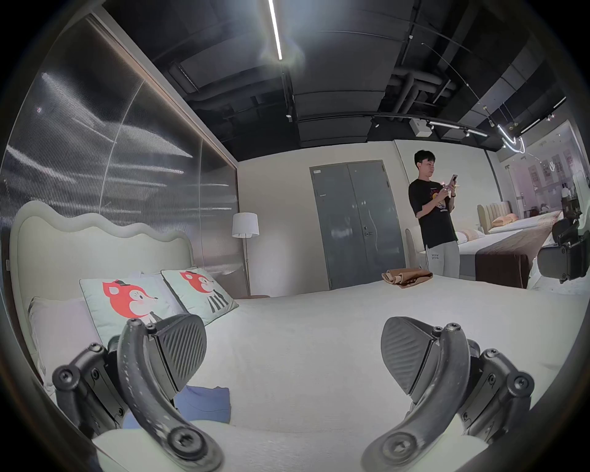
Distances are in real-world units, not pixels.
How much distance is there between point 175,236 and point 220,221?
3.450 ft

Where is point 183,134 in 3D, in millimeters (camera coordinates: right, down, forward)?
(-1301, -1182, 1542)

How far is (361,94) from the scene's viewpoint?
1782mm

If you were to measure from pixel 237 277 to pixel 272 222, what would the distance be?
3.656ft

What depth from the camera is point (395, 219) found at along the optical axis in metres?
2.831

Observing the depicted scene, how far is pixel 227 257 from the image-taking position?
91.30 inches

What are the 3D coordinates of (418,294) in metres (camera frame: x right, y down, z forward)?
(0.642, 0.305, 0.733)

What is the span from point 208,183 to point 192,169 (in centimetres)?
38.4

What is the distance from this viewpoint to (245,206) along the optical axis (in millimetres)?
3083

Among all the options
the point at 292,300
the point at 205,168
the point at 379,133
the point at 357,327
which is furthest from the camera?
the point at 379,133

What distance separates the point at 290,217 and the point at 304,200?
0.380 meters

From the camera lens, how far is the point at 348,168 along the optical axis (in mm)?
2991

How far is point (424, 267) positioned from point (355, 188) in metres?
1.812

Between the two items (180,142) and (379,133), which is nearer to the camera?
(180,142)

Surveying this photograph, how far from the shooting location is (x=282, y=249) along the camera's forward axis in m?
2.922

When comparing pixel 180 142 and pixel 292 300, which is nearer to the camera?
pixel 292 300

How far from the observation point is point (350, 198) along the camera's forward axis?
2.940 m

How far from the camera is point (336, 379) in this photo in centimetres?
31.7

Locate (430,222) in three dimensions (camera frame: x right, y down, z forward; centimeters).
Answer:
(116.8, -11.9, 122.0)

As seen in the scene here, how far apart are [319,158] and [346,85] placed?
1512 millimetres

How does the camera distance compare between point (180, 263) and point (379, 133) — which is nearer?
point (180, 263)

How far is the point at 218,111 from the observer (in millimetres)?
2615

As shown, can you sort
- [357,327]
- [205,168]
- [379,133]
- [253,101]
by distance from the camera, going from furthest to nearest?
[379,133]
[253,101]
[205,168]
[357,327]
